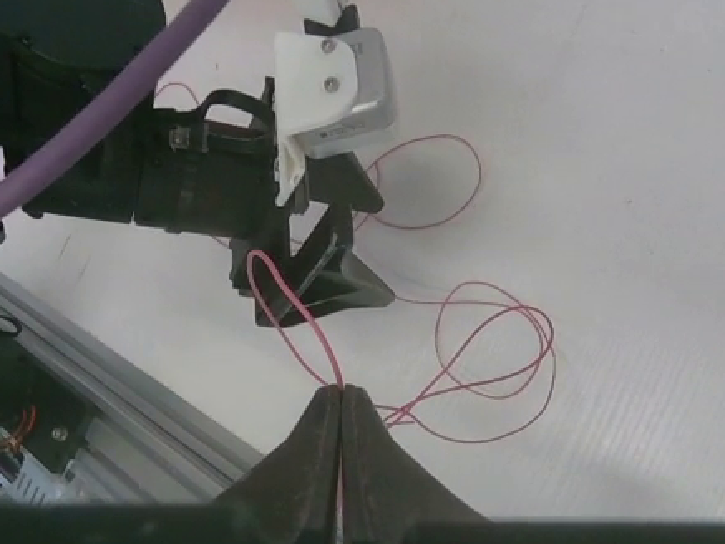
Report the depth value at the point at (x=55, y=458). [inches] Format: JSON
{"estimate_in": 21.3}
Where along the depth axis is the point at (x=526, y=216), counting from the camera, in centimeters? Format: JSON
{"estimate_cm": 43.0}
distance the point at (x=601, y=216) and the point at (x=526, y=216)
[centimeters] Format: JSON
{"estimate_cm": 4.6}
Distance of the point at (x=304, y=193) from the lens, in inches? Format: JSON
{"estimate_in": 11.7}
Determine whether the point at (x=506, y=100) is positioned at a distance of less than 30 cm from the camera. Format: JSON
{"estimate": false}
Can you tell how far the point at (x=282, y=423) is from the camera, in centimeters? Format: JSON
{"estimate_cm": 46.6}
